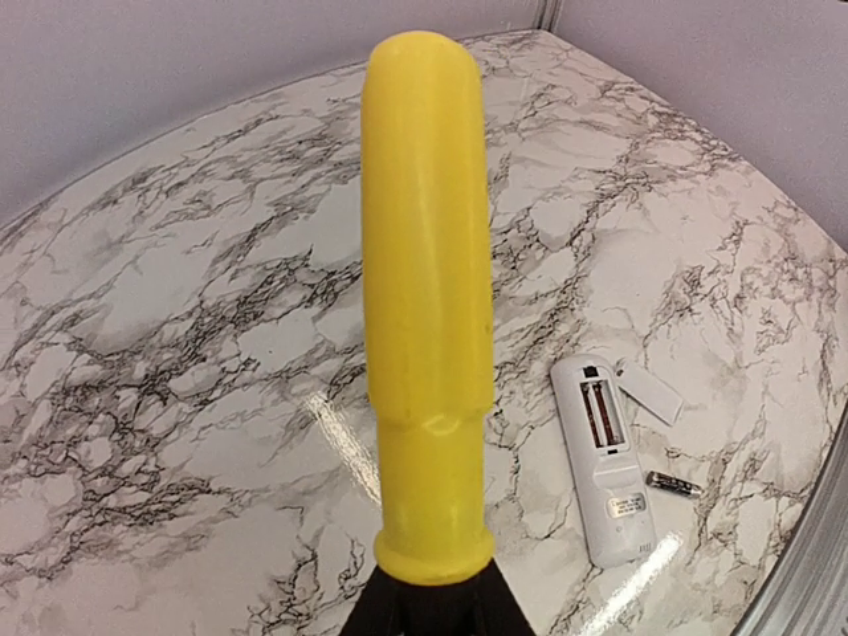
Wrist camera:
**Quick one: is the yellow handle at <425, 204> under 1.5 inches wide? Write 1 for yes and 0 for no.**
1

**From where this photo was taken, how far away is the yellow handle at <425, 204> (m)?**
Roughly 0.053 meters.

